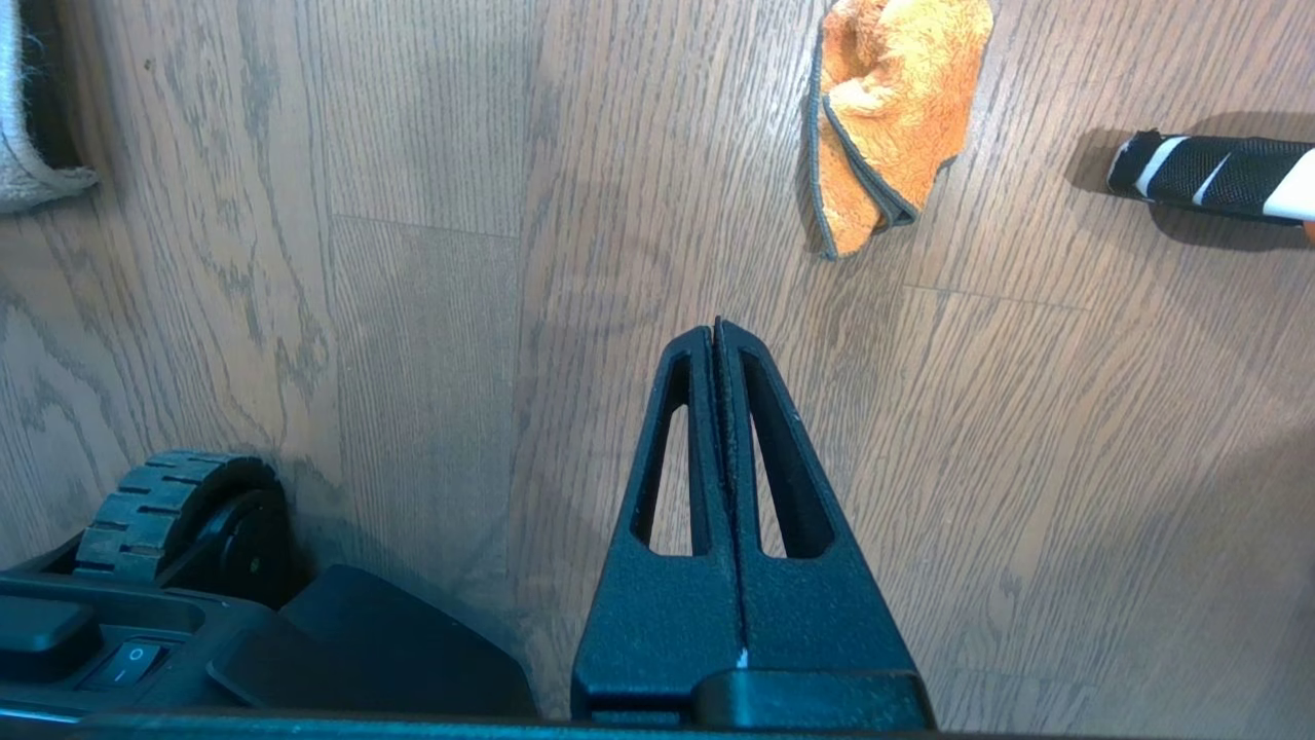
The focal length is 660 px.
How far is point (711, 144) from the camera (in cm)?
40.2
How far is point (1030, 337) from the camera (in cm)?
43.7
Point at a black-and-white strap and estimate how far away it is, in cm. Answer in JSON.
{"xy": [1212, 173], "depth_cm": 31.1}
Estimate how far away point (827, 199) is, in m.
0.380
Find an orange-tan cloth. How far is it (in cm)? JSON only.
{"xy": [897, 63], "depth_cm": 32.7}
